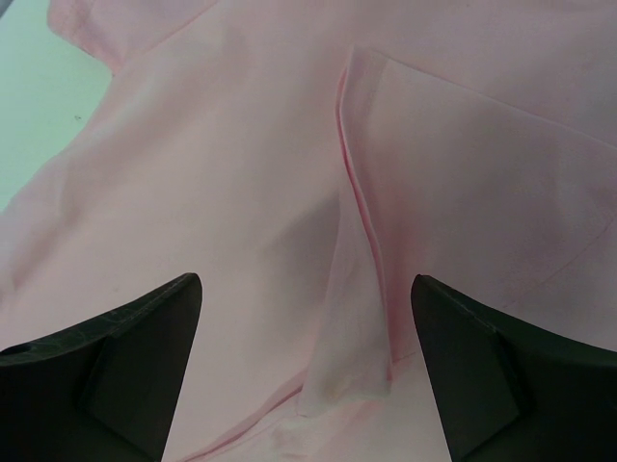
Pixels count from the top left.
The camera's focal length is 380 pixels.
* **more distant: the spot at pixel column 596, row 108 or the spot at pixel column 253, row 45:** spot at pixel column 253, row 45
* **more distant: the spot at pixel column 108, row 274 or the spot at pixel column 369, row 216:** spot at pixel column 108, row 274
* **more distant: the spot at pixel column 560, row 69 or the spot at pixel column 421, row 385:** spot at pixel column 421, row 385
* **the spot at pixel column 442, row 197 depth from viewpoint (centimeters):** 17.1
* **Distance (the spot at pixel column 596, row 108, the spot at pixel column 108, row 274) (centimeters):** 26.4
